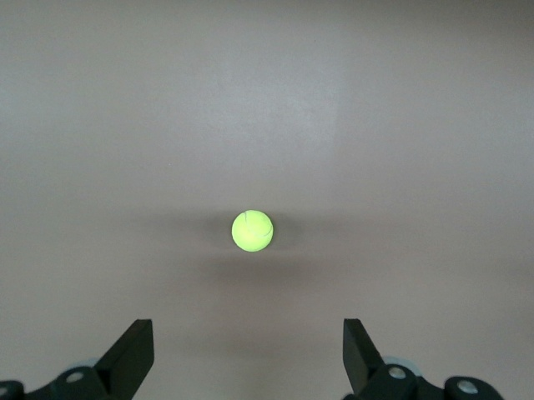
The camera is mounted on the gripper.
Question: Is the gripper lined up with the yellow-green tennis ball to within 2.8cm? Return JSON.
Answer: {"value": true}

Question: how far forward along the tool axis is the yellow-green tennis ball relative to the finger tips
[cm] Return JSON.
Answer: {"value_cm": 30.1}

